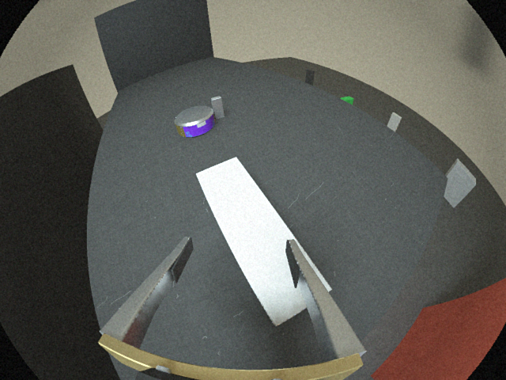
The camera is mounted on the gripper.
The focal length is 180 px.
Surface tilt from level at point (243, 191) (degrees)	0
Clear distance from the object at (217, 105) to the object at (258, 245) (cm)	20.0
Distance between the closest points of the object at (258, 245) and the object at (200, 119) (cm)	15.1
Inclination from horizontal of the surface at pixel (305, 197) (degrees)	0
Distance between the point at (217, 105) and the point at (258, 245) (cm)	31.6
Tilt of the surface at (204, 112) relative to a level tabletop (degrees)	1
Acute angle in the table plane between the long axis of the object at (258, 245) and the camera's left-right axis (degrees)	62
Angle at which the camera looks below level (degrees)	52
